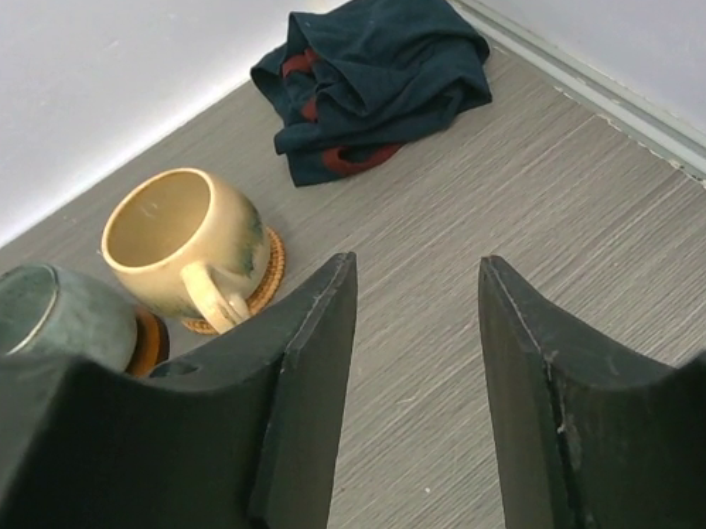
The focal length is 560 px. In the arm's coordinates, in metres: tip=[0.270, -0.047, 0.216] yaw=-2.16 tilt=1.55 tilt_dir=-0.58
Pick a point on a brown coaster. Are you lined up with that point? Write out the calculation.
Brown coaster: at (266, 289)
Going straight down, the gripper lands at: (539, 456)
Error right in the picture ≈ -0.184 m
Error up in the picture ≈ 0.127 m
Picture right, in the arm's axes = (cos(yaw), sin(yaw)) = (cos(-2.16), sin(-2.16)) = (-0.556, -0.831)
Picture up, in the arm's axes = (-sin(yaw), cos(yaw)) = (0.831, -0.556)
Move = error right · picture right + error up · picture up = -0.184 · (-0.556, -0.831) + 0.127 · (0.831, -0.556) = (0.208, 0.082) m
New position = tip + move = (0.270, -0.047) + (0.208, 0.082) = (0.478, 0.035) m
Length of the move = √(0.208² + 0.082²) = 0.224 m
Lined up (within 0.02 m)? 0.224 ≥ 0.02, so no
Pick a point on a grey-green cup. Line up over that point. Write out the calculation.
Grey-green cup: at (40, 307)
Going straight down, the gripper lands at: (539, 456)
Error right in the picture ≈ -0.314 m
Error up in the picture ≈ 0.099 m
Picture right, in the arm's axes = (cos(yaw), sin(yaw)) = (cos(-2.16), sin(-2.16)) = (-0.556, -0.831)
Picture up, in the arm's axes = (-sin(yaw), cos(yaw)) = (0.831, -0.556)
Move = error right · picture right + error up · picture up = -0.314 · (-0.556, -0.831) + 0.099 · (0.831, -0.556) = (0.257, 0.206) m
New position = tip + move = (0.270, -0.047) + (0.257, 0.206) = (0.527, 0.159) m
Length of the move = √(0.257² + 0.206²) = 0.329 m
Lined up already (within 0.02 m)? 0.329 ≥ 0.02, so no
